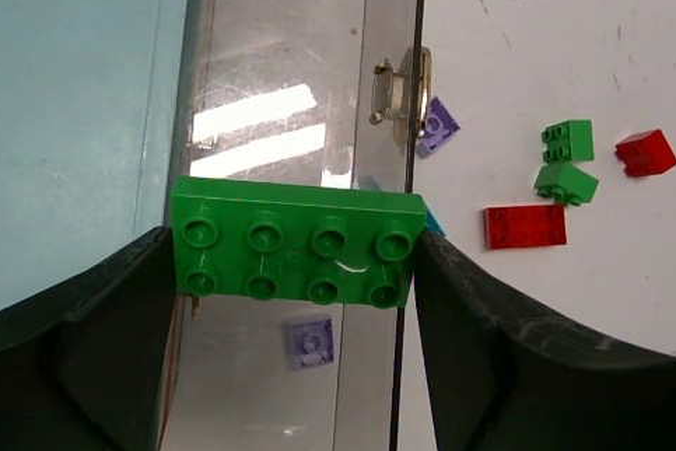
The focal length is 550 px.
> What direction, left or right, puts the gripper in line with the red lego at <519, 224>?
Right.
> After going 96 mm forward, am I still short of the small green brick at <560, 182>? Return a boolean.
True
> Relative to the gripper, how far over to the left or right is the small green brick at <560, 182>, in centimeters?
18.7 cm to the right.
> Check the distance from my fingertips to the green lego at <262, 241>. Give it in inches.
0.5 in.
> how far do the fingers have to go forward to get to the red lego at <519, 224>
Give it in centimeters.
15.6 cm.
